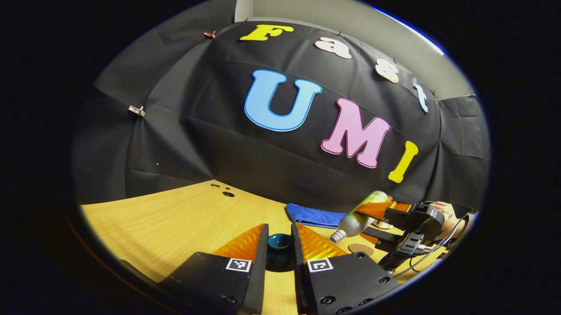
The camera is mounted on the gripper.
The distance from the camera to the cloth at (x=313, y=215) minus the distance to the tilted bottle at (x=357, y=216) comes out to 29.3 cm.
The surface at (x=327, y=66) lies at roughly 62.5 cm from the camera.
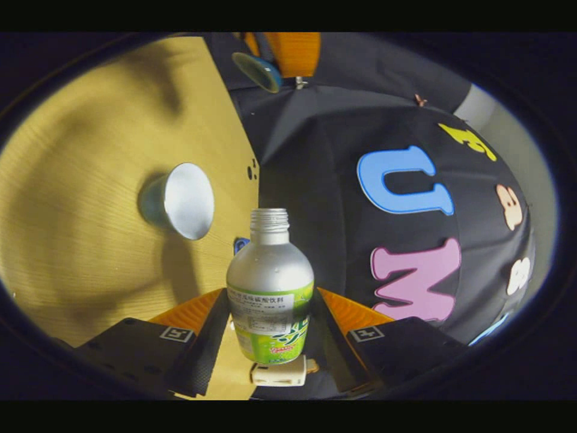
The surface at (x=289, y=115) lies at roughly 58.8 cm from the camera.
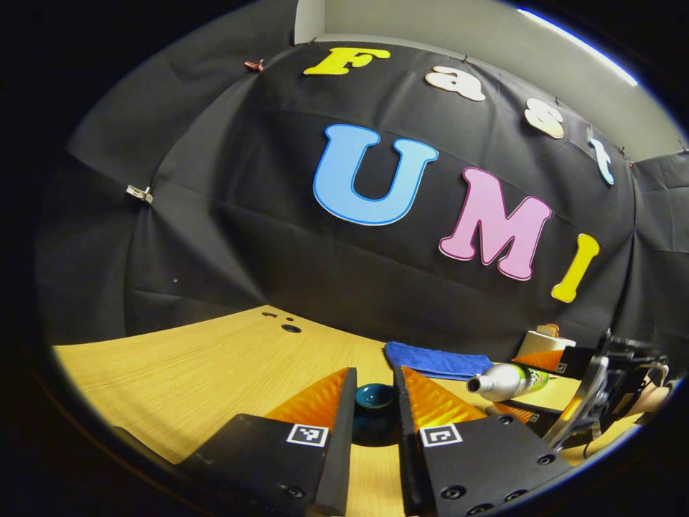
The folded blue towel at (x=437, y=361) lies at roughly 50.6 cm from the camera.
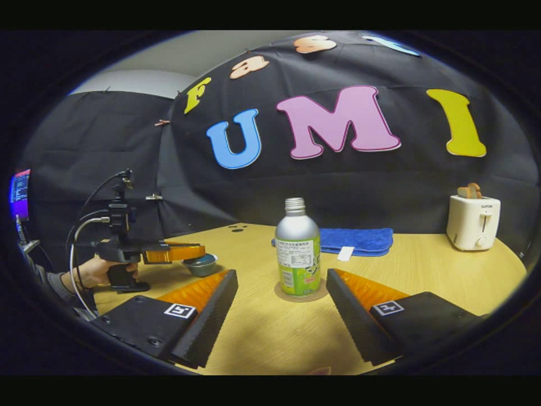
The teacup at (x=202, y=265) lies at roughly 31.3 cm from the camera.
